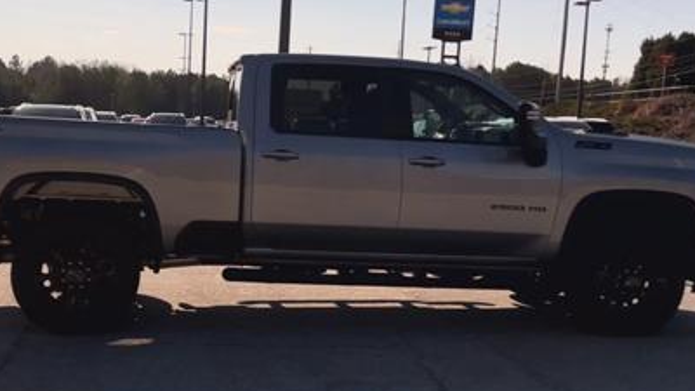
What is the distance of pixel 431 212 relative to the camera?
7608 mm

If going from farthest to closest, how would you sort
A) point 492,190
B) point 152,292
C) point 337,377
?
point 152,292 > point 492,190 > point 337,377

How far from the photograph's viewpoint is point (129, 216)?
7227mm

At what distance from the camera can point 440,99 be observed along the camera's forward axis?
777 centimetres

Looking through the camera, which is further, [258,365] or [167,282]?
[167,282]

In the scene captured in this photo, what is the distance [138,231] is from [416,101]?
2.39 metres

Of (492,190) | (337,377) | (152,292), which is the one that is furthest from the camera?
(152,292)

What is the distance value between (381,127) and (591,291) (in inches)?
86.3

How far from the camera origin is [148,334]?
7.45 metres

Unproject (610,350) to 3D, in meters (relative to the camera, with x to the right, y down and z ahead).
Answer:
(2.06, 1.22, 7.74)

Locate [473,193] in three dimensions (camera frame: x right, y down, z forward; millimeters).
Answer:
(976, -12, 7641)

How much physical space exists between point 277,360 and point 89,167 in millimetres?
1942

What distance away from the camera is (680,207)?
808cm

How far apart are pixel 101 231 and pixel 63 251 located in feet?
1.05

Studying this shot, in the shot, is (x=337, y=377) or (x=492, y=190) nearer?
(x=337, y=377)

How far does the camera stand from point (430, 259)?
25.3 feet

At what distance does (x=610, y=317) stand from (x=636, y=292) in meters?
0.29

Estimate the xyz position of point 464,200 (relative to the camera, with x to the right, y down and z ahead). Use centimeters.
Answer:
(91, 4, 764)

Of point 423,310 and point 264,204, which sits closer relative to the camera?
point 264,204

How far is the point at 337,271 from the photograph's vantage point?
25.4 ft

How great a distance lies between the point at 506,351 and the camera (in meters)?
7.47

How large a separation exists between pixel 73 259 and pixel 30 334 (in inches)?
27.0

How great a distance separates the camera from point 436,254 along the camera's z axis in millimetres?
7741
